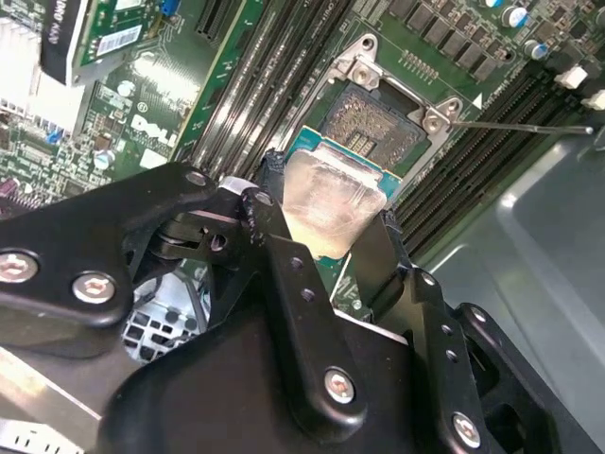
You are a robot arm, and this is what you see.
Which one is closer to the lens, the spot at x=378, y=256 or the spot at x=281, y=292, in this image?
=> Should be the spot at x=281, y=292.
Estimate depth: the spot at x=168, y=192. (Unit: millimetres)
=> The camera is 93 millimetres from the spot at x=168, y=192.
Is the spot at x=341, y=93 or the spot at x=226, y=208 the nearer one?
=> Should be the spot at x=226, y=208.
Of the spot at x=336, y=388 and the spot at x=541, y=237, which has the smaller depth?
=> the spot at x=336, y=388
